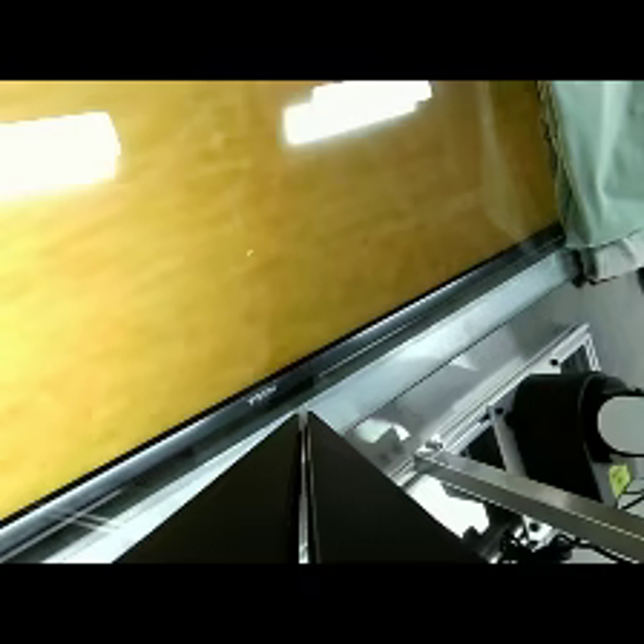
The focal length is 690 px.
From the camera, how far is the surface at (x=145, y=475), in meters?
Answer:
approx. 0.463 m
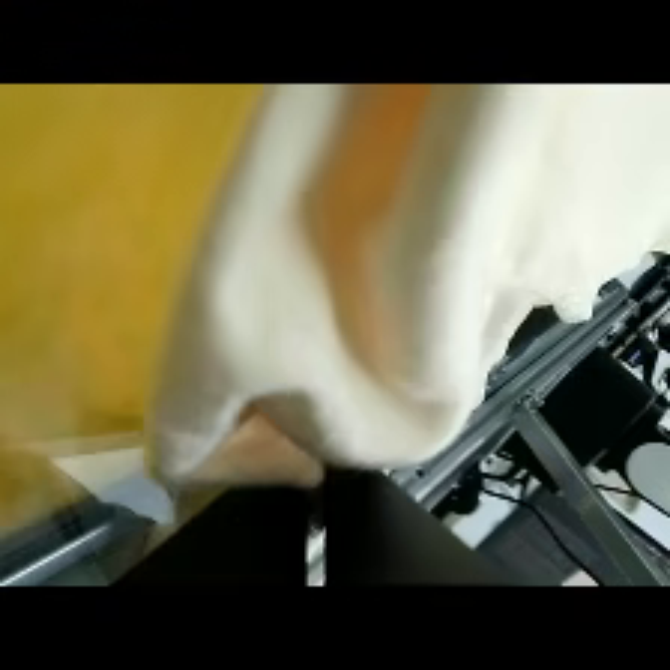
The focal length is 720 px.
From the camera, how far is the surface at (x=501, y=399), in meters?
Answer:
approx. 0.539 m
